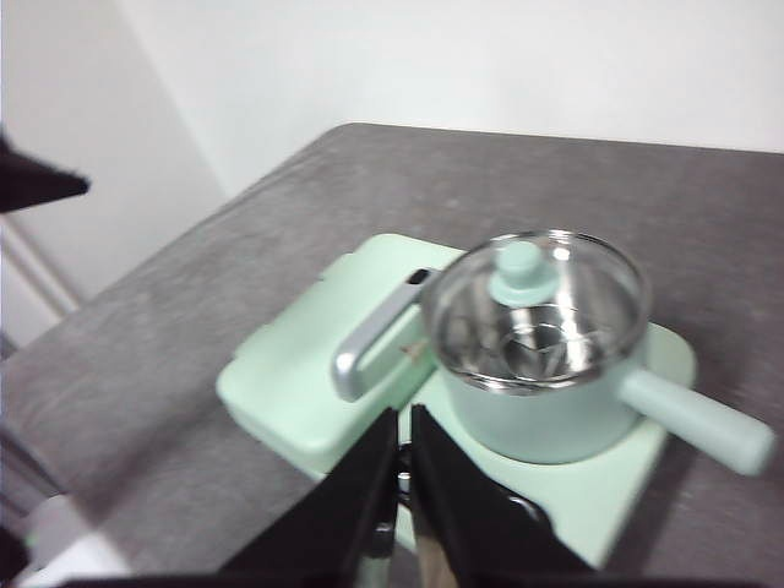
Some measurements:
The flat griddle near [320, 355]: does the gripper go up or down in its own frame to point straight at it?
down

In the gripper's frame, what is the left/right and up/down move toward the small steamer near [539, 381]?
8.4 centimetres to the right, 10.1 centimetres down

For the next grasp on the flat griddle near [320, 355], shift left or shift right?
left

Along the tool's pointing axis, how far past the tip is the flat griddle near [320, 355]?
33.2 centimetres

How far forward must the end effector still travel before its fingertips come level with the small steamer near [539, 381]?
19.1 centimetres

